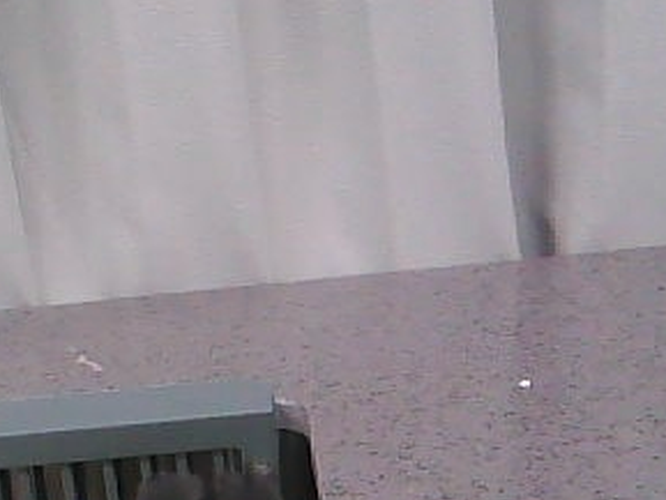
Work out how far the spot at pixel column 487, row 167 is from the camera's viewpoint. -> 67.6 cm
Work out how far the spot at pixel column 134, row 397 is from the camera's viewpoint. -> 52.1 cm
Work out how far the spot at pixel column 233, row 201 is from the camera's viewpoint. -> 67.0 cm
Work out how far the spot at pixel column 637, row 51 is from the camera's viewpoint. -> 65.9 cm
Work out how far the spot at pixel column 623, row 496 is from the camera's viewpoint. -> 41.0 cm
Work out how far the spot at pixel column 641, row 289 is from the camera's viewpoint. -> 61.6 cm
